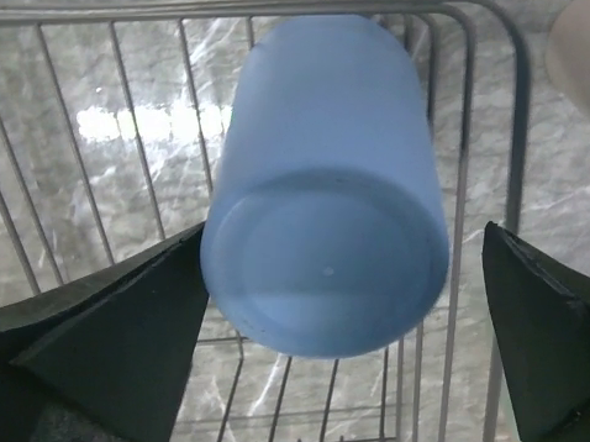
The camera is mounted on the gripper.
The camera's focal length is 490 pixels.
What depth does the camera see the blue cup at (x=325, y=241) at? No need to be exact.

112mm

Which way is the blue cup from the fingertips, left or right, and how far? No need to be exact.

left by 3mm

